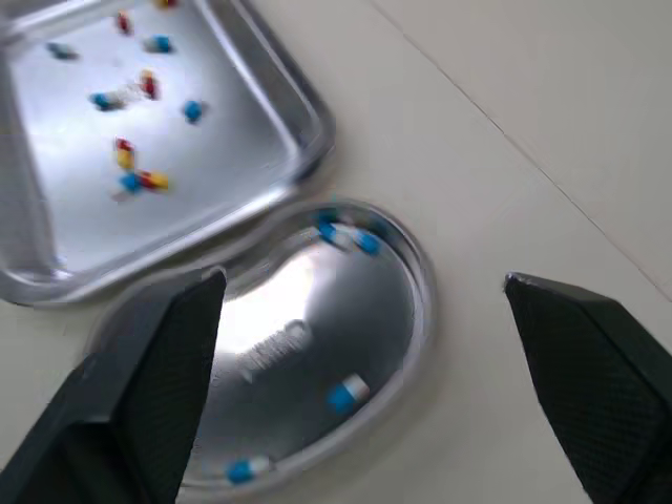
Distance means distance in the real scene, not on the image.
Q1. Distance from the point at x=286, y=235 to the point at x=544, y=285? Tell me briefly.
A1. 16.1 cm

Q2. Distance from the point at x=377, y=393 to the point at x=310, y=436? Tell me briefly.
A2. 3.7 cm

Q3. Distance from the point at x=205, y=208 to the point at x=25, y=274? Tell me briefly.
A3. 10.3 cm

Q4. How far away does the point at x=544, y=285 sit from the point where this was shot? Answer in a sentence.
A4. It's roughly 8.7 cm from the lens.

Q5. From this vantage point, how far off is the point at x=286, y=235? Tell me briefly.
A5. Somewhere near 23.0 cm.

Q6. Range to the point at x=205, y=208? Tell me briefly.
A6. 25.7 cm from the camera.

